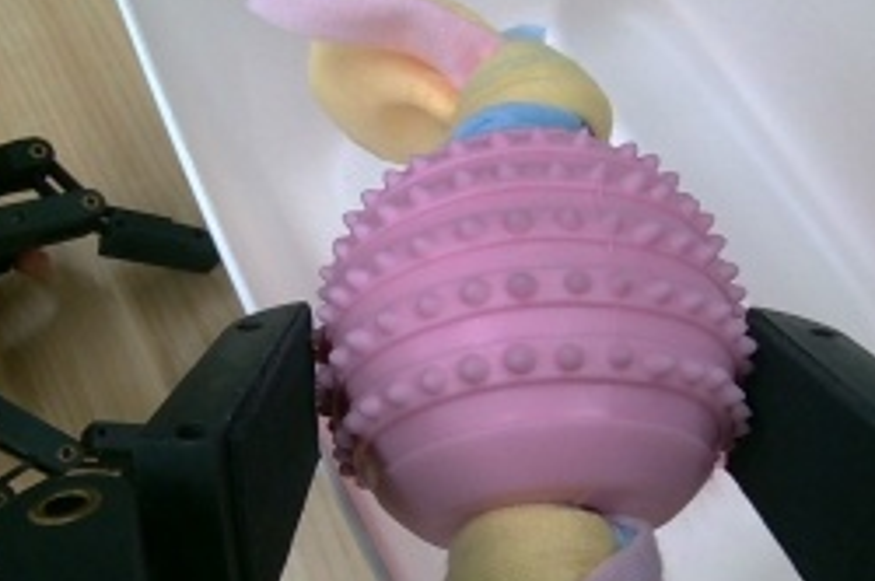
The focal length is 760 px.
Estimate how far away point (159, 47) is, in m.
0.148
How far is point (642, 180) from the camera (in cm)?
8.5
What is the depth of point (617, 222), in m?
0.082
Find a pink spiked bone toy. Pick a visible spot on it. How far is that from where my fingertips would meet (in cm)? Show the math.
Where the fingertips would meet: pixel (524, 380), depth ≈ 11.2 cm
Pink spiked bone toy: pixel (533, 351), depth ≈ 7.7 cm
Ahead = object depth - fingertip depth = 7.7 - 11.2 = -3.5 cm
Right of the fingertips ≈ -0.2 cm
Down from the fingertips ≈ -0.5 cm
Distance = √(ahead² + right² + down²) = √((-3.5)² + (-0.2)² + (-0.5)²) = 3.5 cm
